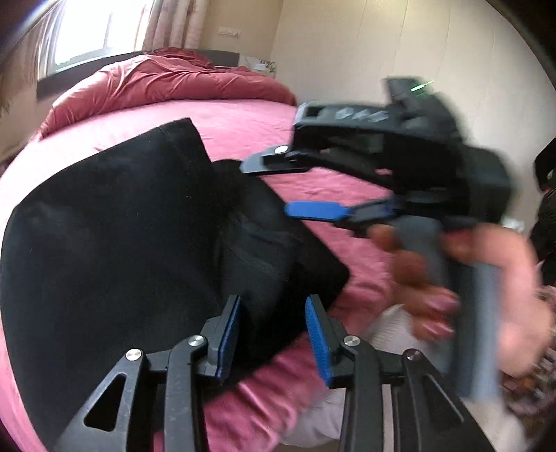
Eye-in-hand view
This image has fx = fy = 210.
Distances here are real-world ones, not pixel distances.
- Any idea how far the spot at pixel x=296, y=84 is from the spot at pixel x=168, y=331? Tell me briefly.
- Approximately 244.3 cm.
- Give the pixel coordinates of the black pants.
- x=115, y=243
